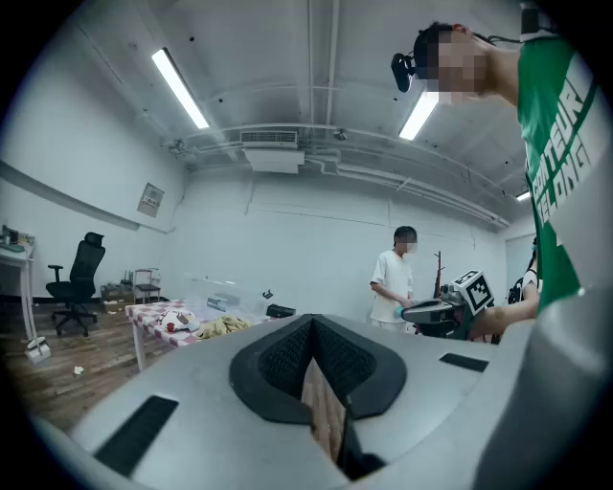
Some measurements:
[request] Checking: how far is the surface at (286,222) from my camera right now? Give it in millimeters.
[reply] 2457 mm
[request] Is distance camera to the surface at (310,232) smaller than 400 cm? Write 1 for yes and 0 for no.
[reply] 1
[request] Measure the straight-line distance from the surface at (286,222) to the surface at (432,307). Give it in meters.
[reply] 2.375 m
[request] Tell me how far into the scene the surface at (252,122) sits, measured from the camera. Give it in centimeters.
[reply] 188.8 cm
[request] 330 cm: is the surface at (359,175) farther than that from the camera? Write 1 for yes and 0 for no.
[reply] 0
